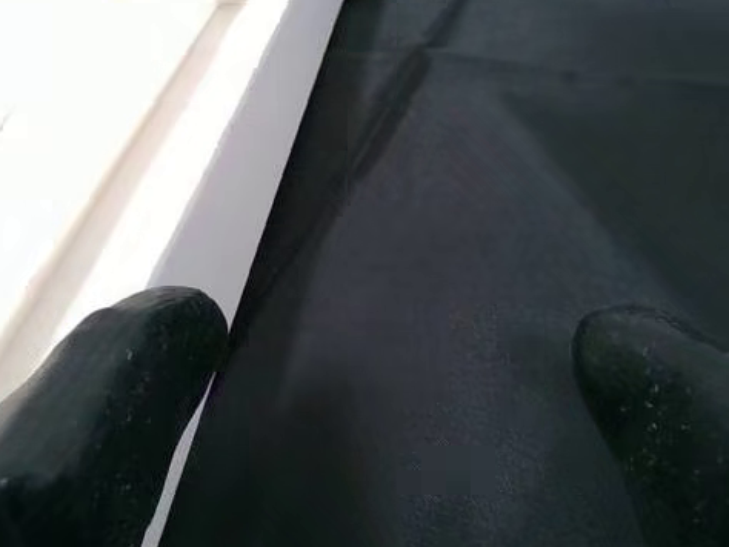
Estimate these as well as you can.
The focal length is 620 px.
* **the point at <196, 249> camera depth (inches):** 4.7
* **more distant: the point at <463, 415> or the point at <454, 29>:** point at <454, 29>
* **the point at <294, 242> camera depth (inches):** 7.3
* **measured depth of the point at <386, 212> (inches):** 7.6
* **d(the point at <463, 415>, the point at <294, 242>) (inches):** 2.9
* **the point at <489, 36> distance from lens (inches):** 10.5
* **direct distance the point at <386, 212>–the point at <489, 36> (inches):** 4.7
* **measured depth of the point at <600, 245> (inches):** 6.9
